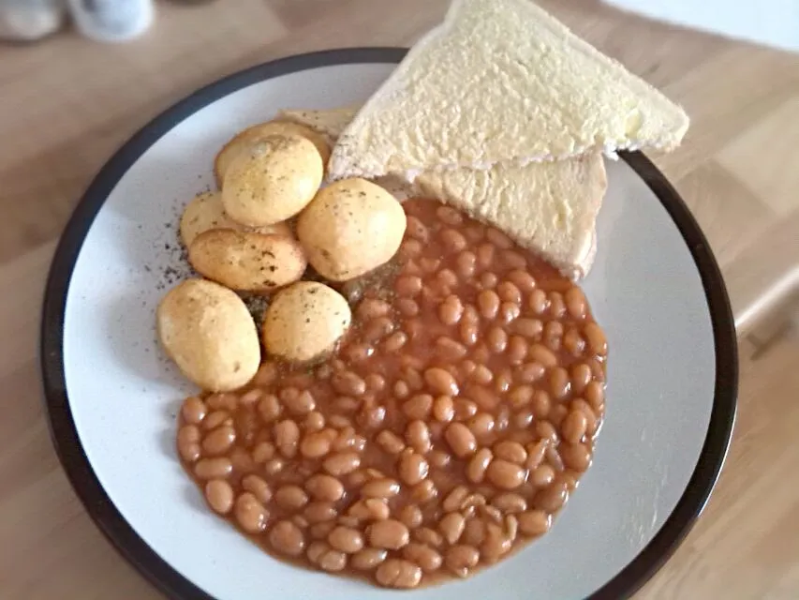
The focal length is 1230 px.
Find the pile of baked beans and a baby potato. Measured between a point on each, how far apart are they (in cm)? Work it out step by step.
Pile of baked beans: pixel (417, 417), depth ≈ 46.9 cm
Baby potato: pixel (247, 259), depth ≈ 47.3 cm
Offset across the image ≈ 8.9 cm
Depth offset = 47.3 − 46.9 = 0.4 cm
Total distance = √(offset across the image² + depth offset²) = √(8.9² + 0.4²) = 8.9 cm
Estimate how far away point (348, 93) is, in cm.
54.8
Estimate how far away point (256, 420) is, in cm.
46.8
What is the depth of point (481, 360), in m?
0.487
